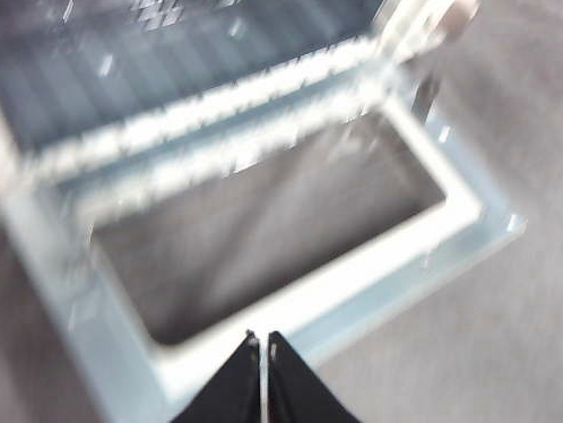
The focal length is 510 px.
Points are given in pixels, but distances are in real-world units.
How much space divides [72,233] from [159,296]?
6.5cm

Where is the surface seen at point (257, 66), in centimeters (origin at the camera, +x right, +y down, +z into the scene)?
(-1.8, -10.7, 38.0)

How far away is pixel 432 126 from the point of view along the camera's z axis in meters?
0.43

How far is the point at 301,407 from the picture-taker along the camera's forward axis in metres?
0.08

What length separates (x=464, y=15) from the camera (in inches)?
14.45

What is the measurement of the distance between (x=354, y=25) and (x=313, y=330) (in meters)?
0.22

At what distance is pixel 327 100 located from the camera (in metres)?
0.40

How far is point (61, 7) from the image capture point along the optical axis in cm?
36.1

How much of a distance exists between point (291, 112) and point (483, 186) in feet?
0.54

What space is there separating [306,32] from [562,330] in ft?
0.96

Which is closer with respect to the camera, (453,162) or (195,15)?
(195,15)

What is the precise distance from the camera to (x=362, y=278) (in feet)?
1.03

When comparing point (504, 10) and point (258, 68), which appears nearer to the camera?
point (258, 68)

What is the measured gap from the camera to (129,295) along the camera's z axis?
1.029 feet

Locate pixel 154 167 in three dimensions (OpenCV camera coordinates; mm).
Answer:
(-86, -29, 343)

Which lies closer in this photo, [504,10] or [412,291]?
[412,291]

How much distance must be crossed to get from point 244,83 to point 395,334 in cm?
19.4

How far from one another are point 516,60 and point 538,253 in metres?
0.19

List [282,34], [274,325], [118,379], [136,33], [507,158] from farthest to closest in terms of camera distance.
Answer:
[507,158] → [282,34] → [136,33] → [274,325] → [118,379]

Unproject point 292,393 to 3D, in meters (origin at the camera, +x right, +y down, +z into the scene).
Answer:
(0.002, 0.031, 0.088)

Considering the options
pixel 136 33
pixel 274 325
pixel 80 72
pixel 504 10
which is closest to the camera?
pixel 274 325

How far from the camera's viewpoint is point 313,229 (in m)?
0.36

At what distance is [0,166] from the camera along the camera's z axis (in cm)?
25.3
